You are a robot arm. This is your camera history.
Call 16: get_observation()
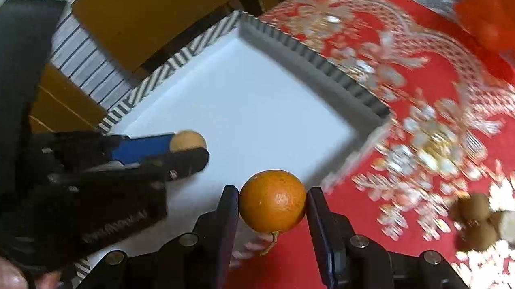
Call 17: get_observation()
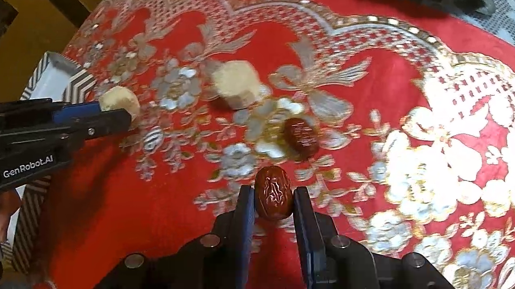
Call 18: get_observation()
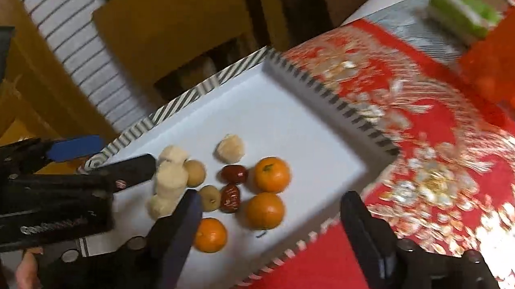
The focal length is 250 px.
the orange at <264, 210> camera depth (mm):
192
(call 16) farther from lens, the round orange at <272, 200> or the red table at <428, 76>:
red table
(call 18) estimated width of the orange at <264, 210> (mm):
35
